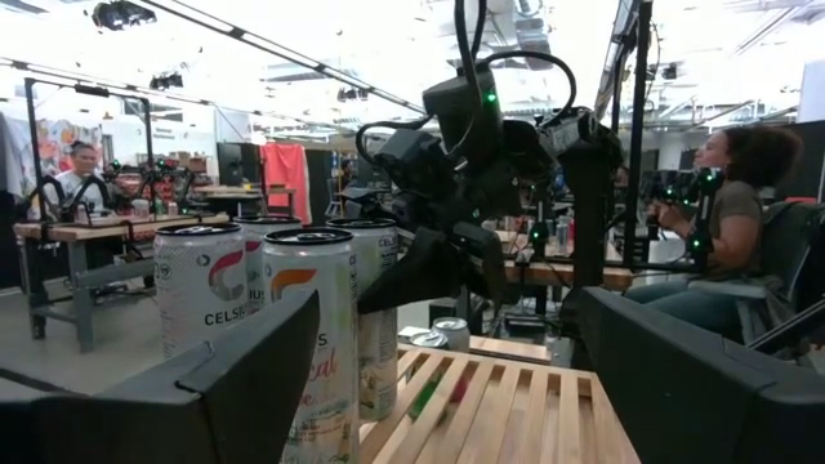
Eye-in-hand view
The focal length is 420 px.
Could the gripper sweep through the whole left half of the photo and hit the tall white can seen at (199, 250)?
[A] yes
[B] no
A
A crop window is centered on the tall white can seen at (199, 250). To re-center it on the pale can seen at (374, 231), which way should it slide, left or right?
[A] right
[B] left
A
